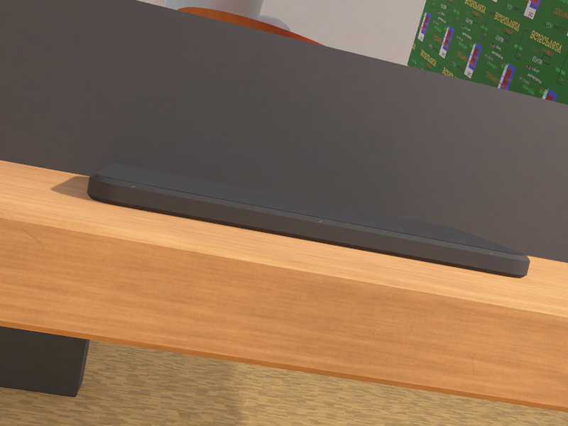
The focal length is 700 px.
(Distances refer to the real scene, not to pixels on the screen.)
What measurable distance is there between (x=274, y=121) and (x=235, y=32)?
41 mm

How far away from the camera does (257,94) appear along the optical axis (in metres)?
0.30

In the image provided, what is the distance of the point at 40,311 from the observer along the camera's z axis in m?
0.17

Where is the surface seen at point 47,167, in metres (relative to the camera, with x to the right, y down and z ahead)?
(-0.098, -0.019, 0.288)

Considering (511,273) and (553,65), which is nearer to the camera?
(511,273)

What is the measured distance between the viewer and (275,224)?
22.5 centimetres

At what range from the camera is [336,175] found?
1.034 feet

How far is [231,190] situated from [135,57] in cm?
7.5

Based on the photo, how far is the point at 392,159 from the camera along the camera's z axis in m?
0.32

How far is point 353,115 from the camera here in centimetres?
31.3

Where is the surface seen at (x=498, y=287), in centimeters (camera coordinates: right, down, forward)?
(6.4, 2.2, 20.9)

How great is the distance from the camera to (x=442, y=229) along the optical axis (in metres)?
0.28

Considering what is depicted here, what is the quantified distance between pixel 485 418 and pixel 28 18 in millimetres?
2431

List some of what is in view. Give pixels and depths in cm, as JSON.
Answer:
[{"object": "phone", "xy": [301, 219], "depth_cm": 22.6}]

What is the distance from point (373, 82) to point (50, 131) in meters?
0.14

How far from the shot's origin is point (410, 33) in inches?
142.68

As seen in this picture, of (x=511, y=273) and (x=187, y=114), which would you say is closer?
(x=511, y=273)
